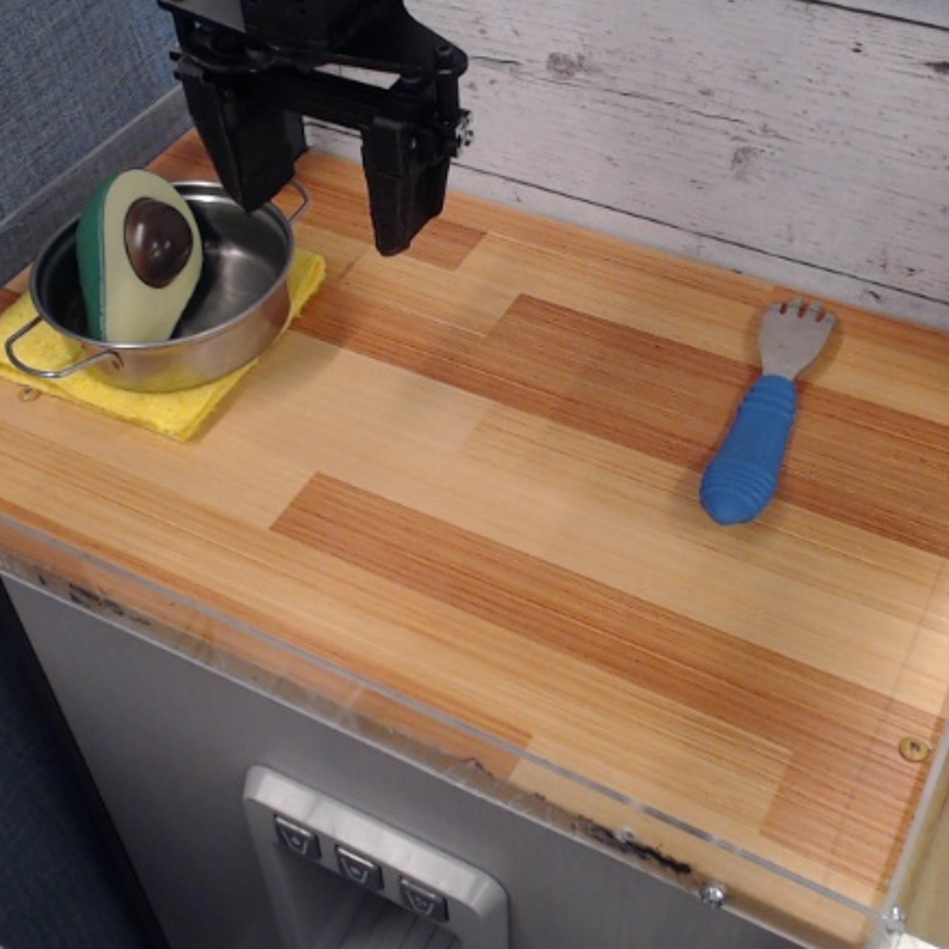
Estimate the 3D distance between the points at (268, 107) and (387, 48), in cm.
6.6
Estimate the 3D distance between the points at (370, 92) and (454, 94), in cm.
3.1
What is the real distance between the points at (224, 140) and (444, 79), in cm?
8.4
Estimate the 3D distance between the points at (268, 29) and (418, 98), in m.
0.046
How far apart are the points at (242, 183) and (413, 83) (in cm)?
7.5
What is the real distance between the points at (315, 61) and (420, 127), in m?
0.034
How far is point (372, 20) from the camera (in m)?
0.375
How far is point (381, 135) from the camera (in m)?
0.369
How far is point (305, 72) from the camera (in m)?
0.392
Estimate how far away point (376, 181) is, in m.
0.383
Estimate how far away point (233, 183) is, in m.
0.417
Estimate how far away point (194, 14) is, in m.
0.383
